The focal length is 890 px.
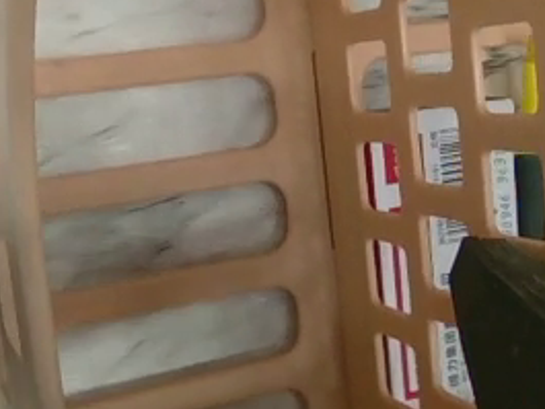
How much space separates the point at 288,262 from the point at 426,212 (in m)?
0.043

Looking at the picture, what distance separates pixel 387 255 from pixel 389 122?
0.033m

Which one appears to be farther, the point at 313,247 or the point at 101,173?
the point at 313,247

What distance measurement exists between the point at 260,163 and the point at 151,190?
2.6cm

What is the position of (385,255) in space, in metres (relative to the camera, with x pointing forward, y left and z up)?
(0.200, -0.025, -0.011)

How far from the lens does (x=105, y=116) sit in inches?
7.28

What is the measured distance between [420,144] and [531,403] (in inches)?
2.78

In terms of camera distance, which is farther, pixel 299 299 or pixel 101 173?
pixel 299 299

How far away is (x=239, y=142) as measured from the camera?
198 millimetres

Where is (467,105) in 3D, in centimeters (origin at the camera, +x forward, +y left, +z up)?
(15.5, -3.4, 1.7)

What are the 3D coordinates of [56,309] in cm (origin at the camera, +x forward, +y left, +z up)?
(18.5, 4.5, -2.1)

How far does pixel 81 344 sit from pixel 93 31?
2.58 inches

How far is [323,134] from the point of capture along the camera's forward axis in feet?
0.670

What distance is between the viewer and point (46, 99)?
18.0cm

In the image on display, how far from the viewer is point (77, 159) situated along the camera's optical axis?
0.603 feet

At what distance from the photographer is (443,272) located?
0.187 meters

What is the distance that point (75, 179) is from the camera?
184mm

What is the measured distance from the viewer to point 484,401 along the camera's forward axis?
0.139 metres

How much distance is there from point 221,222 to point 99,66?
4.3 centimetres

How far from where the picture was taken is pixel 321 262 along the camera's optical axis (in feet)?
0.687
